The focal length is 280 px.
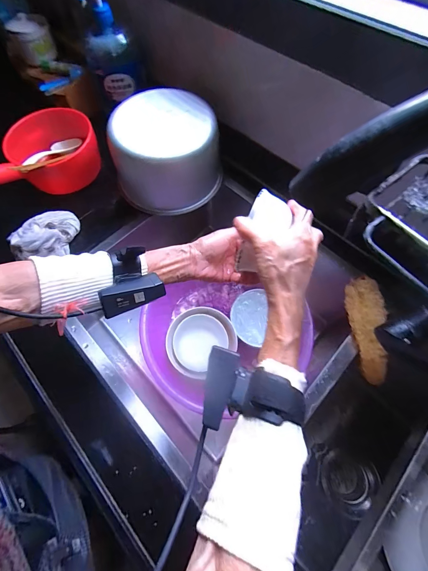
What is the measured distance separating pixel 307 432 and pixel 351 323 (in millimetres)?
443

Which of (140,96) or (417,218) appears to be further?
(140,96)

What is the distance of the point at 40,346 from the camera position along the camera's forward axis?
59.8cm

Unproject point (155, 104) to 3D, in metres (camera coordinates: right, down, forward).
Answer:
(-0.115, -0.357, 0.505)

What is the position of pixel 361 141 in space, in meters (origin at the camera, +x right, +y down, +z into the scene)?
(0.103, -0.102, 0.192)

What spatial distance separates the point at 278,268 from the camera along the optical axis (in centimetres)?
29.3

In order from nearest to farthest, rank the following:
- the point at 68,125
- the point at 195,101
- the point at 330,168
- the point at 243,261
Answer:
the point at 330,168 < the point at 243,261 < the point at 195,101 < the point at 68,125

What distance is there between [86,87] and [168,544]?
79.0cm

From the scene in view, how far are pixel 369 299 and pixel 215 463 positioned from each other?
35.9 centimetres

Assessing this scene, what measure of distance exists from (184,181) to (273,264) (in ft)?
1.03

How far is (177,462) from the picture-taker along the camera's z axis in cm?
43.5

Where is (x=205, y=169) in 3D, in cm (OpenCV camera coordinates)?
(-1.7, -22.6, 51.7)

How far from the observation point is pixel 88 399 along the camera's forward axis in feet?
1.90

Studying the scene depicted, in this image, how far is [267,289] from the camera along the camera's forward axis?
298 mm

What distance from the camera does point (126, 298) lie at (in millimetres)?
314

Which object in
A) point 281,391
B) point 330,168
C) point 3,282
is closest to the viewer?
point 330,168

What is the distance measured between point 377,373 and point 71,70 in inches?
35.12

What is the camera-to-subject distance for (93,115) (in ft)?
2.17

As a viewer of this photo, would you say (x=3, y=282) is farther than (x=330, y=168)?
Yes

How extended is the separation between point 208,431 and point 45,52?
35.09 inches

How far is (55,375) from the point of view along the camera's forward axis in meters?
0.59

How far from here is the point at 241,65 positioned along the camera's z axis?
0.49 meters

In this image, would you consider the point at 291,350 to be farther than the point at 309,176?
Yes
